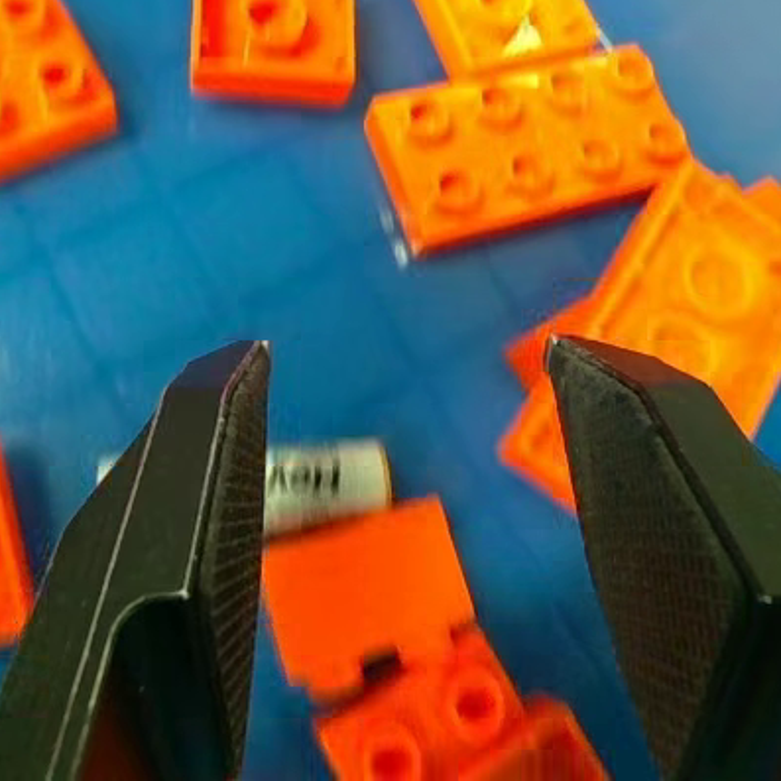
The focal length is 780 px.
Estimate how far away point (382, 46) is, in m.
0.166
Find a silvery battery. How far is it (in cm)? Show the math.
Location: (321, 484)
Endpoints: (322, 445), (328, 520)
Span in the image = sqrt((328 - 322)**2 + (520 - 445)**2) = 75 px
True span ~ 1.2 cm
Distance from the camera = focal length * true span / span in the image = 780 * 1.2 / 75 = 12.5 cm
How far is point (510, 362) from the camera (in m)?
0.148
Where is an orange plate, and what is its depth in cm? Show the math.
Location: (272, 12)
Endpoints: (193, 11), (352, 23)
Span in the image = sqrt((352 - 193)**2 + (23 - 11)**2) = 159 px
True span ~ 3.2 cm
Distance from the camera = focal length * true span / span in the image = 780 * 3.2 / 159 = 15.7 cm
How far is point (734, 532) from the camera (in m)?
0.063
